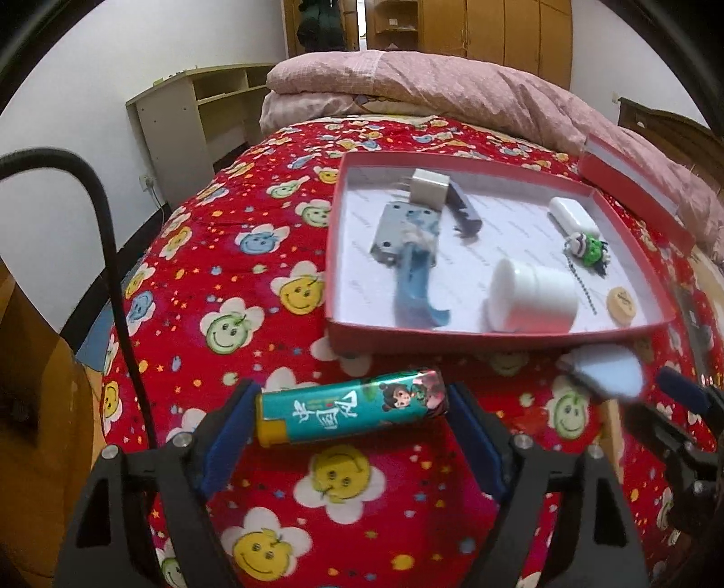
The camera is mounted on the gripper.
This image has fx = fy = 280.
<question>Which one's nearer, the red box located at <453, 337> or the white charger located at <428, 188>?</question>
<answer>The red box is closest.</answer>
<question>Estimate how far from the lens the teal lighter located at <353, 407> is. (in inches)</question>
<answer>Roughly 4.1 inches from the viewpoint.</answer>
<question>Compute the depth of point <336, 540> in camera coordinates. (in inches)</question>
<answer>3.4 inches or so.</answer>
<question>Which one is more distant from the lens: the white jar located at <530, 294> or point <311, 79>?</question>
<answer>It would be point <311, 79>.</answer>
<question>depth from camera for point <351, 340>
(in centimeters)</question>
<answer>Estimated at 12.5 centimeters.</answer>
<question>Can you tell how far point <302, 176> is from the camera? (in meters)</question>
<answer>0.249 meters, roughly.</answer>
